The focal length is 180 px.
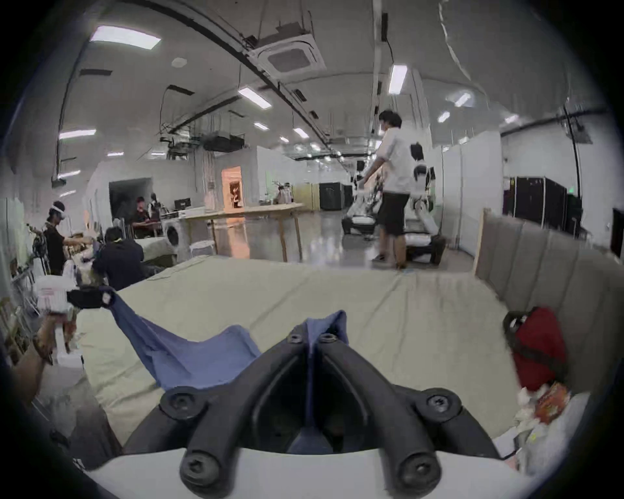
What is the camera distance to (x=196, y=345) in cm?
44.1

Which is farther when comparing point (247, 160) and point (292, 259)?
point (247, 160)

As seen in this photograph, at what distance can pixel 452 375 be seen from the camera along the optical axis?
299mm

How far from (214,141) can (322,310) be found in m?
7.26

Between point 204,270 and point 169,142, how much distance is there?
7450 millimetres

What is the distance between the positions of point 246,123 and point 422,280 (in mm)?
10054

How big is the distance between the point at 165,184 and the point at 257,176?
3817 mm

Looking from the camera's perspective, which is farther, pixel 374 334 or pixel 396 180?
pixel 396 180

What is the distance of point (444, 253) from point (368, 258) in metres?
1.29

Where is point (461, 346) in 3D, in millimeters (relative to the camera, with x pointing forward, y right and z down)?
(374, 440, 285)

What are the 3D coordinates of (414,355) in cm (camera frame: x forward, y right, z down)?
(39.6, 27.7, 28.8)

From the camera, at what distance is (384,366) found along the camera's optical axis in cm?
38.1

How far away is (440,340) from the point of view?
1.378 feet

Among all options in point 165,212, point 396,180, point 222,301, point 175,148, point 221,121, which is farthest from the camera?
point 221,121

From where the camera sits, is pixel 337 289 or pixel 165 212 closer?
pixel 337 289

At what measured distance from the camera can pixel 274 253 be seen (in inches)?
120.37

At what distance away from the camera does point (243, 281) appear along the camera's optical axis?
2.958 feet

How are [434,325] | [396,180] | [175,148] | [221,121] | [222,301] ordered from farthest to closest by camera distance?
[221,121]
[175,148]
[396,180]
[222,301]
[434,325]

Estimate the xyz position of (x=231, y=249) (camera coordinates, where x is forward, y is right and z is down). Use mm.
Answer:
(3511, -1635, -6)

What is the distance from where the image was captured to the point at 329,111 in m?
7.10

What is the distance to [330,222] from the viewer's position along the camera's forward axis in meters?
5.69

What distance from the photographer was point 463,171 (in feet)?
6.98

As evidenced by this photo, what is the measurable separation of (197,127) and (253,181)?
3.55 metres
